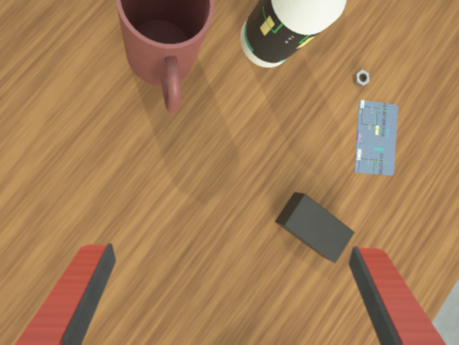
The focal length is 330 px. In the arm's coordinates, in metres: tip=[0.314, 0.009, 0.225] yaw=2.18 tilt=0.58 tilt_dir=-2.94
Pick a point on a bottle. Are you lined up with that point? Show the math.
Bottle: pixel (285, 28)
Going straight down, the gripper lands at: (170, 192)
Offset right in the picture ≈ 0.086 m
Offset up in the picture ≈ 0.140 m
Picture right, in the arm's axes = (cos(yaw), sin(yaw)) = (cos(2.18), sin(2.18)) = (-0.572, 0.820)
Picture up, in the arm's axes = (-sin(yaw), cos(yaw)) = (-0.820, -0.572)
Move = offset right × picture right + offset up × picture up = 0.086 × (-0.572, 0.820) + 0.140 × (-0.820, -0.572) = (-0.164, -0.010) m
New position = tip + move = (0.314, 0.009) + (-0.164, -0.010) = (0.150, -0.001) m
Length of the move = √((-0.164)² + (-0.010)²) = 0.164 m
Lined up (within 0.02 m)? 0.164 ≥ 0.02, so no
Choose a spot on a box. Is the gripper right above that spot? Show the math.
Box: pixel (314, 226)
Going straight down, the gripper lands at: (170, 192)
Offset right in the picture ≈ 0.148 m
Offset up in the picture ≈ -0.036 m
Picture right, in the arm's axes = (cos(yaw), sin(yaw)) = (cos(2.18), sin(2.18)) = (-0.572, 0.820)
Picture up, in the arm's axes = (-sin(yaw), cos(yaw)) = (-0.820, -0.572)
Move = offset right × picture right + offset up × picture up = 0.148 × (-0.572, 0.820) + (-0.036) × (-0.820, -0.572) = (-0.055, 0.142) m
New position = tip + move = (0.314, 0.009) + (-0.055, 0.142) = (0.259, 0.151) m
Length of the move = √((-0.055)² + 0.142²) = 0.152 m
Lined up (within 0.02 m)? 0.152 ≥ 0.02, so no
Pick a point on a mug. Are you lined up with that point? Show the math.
Mug: pixel (164, 29)
Going straight down, the gripper lands at: (170, 192)
Offset right in the picture ≈ -0.007 m
Offset up in the picture ≈ 0.162 m
Picture right, in the arm's axes = (cos(yaw), sin(yaw)) = (cos(2.18), sin(2.18)) = (-0.572, 0.820)
Picture up, in the arm's axes = (-sin(yaw), cos(yaw)) = (-0.820, -0.572)
Move = offset right × picture right + offset up × picture up = -0.007 × (-0.572, 0.820) + 0.162 × (-0.820, -0.572) = (-0.129, -0.098) m
New position = tip + move = (0.314, 0.009) + (-0.129, -0.098) = (0.185, -0.089) m
Length of the move = √((-0.129)² + (-0.098)²) = 0.162 m
Lined up (within 0.02 m)? 0.162 ≥ 0.02, so no
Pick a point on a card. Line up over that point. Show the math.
Card: pixel (376, 137)
Going straight down, the gripper lands at: (170, 192)
Offset right in the picture ≈ 0.242 m
Offset up in the picture ≈ 0.062 m
Picture right, in the arm's axes = (cos(yaw), sin(yaw)) = (cos(2.18), sin(2.18)) = (-0.572, 0.820)
Picture up, in the arm's axes = (-sin(yaw), cos(yaw)) = (-0.820, -0.572)
Move = offset right × picture right + offset up × picture up = 0.242 × (-0.572, 0.820) + 0.062 × (-0.820, -0.572) = (-0.189, 0.163) m
New position = tip + move = (0.314, 0.009) + (-0.189, 0.163) = (0.125, 0.172) m
Length of the move = √((-0.189)² + 0.163²) = 0.250 m
Lined up already (within 0.02 m)? 0.250 ≥ 0.02, so no
